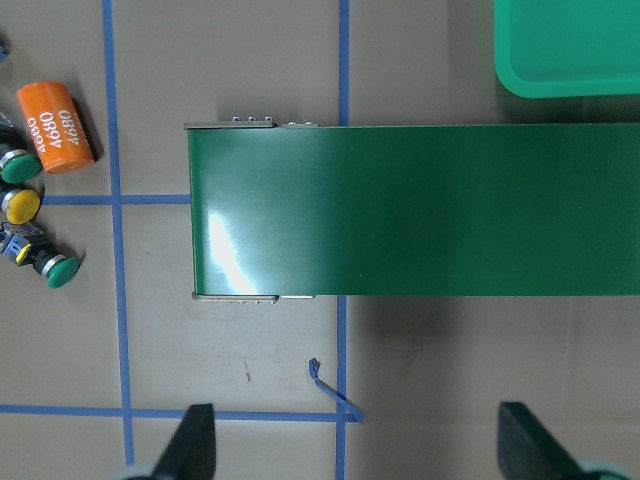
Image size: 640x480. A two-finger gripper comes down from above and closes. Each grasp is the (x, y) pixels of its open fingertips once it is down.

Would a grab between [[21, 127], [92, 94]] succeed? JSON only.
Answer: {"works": true}

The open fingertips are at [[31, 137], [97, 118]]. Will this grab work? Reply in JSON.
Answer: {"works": true}

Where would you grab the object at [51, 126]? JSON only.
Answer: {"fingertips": [[19, 118], [97, 109]]}

